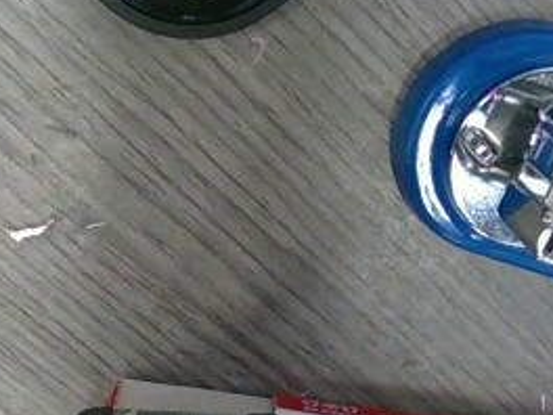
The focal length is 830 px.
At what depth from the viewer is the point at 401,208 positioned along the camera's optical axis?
0.479 ft

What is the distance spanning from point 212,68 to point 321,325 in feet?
0.165

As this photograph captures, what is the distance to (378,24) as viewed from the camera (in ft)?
0.449

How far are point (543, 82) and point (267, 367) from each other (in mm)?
68

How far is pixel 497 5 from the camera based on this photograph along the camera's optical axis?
13.7 centimetres

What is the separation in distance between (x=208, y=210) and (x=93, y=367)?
39 mm

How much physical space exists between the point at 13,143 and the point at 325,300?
6.2 cm

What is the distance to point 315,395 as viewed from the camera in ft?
0.514

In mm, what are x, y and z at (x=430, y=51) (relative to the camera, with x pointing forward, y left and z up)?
(138, -24, 24)

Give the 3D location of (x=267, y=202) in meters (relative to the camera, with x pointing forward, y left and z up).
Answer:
(0.145, 0.002, 0.001)

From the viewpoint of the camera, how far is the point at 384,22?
0.448 feet

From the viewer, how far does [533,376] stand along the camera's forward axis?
15.7 centimetres

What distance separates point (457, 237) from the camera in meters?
0.140

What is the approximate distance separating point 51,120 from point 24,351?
0.045 metres

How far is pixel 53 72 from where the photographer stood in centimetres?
13.7

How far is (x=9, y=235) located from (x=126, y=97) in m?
0.033

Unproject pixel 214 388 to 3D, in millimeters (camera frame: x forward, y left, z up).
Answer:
(156, 12, -35)

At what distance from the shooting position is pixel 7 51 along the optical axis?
0.135 m
